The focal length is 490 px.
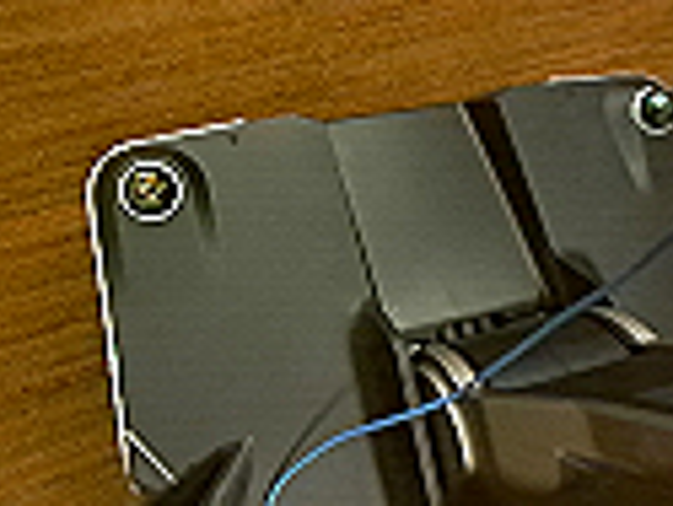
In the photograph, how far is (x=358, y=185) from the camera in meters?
0.497

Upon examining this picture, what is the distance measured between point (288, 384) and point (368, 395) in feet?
0.228

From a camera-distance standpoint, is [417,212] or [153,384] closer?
[153,384]

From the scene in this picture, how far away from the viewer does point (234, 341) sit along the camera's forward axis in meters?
0.413

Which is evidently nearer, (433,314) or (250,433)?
(250,433)

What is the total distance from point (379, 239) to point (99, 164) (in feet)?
0.884

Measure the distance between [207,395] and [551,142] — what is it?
430 millimetres

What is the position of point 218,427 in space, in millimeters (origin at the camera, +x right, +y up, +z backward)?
(-97, -143, -396)

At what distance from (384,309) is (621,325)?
0.627ft

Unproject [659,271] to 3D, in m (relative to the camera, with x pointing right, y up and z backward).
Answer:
(0.337, -0.020, -0.525)

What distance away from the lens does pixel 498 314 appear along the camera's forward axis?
1.611ft

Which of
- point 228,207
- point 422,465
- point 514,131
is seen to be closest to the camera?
point 422,465

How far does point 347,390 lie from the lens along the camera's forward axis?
1.367 feet

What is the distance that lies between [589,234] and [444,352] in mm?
249

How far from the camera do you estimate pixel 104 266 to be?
1.339 feet

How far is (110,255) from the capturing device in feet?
1.345

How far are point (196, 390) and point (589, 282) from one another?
388 mm

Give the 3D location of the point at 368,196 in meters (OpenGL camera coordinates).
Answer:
(0.032, 0.057, -0.496)

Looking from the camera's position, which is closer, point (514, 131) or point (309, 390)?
point (309, 390)

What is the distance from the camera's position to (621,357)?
35.8 cm

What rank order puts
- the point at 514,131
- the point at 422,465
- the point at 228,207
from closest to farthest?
the point at 422,465 < the point at 228,207 < the point at 514,131

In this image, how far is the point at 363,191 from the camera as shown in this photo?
49.6cm

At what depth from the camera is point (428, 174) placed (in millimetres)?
514
